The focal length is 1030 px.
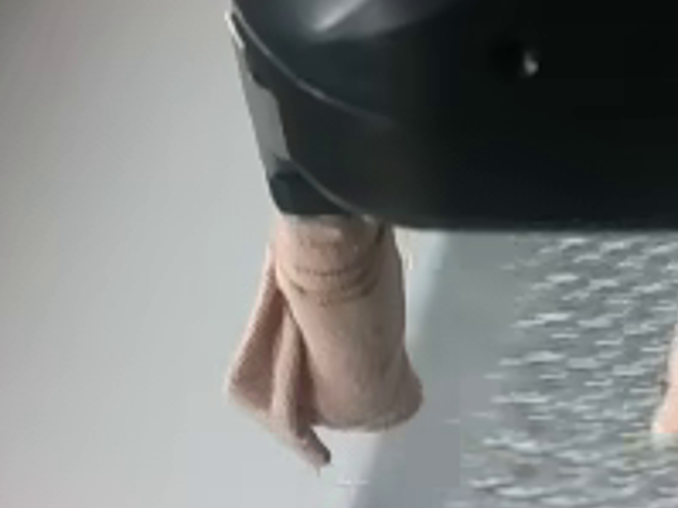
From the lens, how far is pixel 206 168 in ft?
1.988

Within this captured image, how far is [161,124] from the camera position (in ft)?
2.109

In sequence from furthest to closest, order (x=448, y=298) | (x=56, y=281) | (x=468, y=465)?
(x=56, y=281) → (x=448, y=298) → (x=468, y=465)

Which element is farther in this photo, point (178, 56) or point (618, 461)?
point (178, 56)

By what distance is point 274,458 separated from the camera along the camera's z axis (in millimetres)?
473

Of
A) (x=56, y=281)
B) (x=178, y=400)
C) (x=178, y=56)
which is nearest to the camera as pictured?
(x=178, y=400)

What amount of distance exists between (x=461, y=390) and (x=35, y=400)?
0.769 feet

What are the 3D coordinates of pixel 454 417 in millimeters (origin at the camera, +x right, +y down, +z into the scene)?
(49, 70, 440)

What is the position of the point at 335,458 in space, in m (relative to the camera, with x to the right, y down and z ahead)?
(-0.002, 0.090, 0.456)

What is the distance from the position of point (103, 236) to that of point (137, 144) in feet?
0.215

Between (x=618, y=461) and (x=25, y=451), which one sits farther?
(x=25, y=451)

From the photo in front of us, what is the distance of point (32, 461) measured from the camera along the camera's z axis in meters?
0.534

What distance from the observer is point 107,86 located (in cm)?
68.3

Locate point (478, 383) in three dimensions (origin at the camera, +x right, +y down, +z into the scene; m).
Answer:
(0.060, 0.056, 0.445)

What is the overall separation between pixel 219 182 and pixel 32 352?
0.134m

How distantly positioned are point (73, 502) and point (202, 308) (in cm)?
11.3

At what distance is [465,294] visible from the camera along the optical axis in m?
0.474

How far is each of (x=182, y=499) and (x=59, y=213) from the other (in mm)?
222

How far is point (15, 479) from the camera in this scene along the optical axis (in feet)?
1.747

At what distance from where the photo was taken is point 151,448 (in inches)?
19.95

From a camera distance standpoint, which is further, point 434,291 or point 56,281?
point 56,281

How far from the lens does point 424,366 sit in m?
0.462
